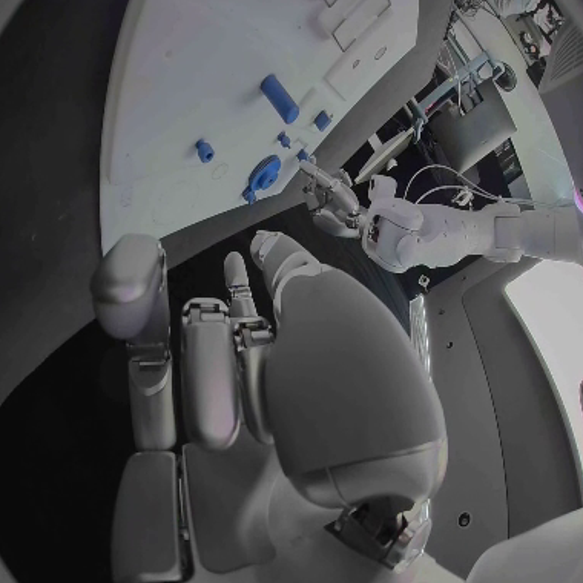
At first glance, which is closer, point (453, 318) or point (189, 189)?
point (189, 189)

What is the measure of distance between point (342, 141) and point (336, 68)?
0.326 metres

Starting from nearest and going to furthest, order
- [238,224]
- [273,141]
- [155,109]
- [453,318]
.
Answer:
[155,109], [273,141], [238,224], [453,318]

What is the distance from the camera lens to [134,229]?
0.595 feet

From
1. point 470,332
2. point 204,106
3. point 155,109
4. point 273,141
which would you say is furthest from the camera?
point 470,332

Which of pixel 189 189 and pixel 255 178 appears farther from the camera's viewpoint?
pixel 255 178

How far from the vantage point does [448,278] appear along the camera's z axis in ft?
8.156

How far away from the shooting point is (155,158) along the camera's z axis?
0.409 ft

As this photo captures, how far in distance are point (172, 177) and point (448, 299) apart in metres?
2.889

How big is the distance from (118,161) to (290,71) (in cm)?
16.3

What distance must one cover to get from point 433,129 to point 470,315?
1.480 metres

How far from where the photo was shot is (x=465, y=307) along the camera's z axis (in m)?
1.774

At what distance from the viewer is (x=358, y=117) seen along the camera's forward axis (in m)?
0.410

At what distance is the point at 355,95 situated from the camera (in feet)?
0.945

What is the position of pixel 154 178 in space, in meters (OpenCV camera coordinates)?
(-0.126, -0.084, 0.154)

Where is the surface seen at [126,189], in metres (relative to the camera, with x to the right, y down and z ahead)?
(-0.140, -0.071, 0.134)

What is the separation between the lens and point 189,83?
0.098m

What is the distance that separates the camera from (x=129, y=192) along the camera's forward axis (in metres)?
0.140

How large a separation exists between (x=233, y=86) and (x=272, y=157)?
17.3 centimetres

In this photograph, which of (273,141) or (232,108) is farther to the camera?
(273,141)

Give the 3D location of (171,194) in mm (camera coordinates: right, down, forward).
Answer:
(-129, -85, 191)

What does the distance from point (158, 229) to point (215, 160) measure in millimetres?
98

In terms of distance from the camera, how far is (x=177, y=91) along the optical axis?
0.313ft
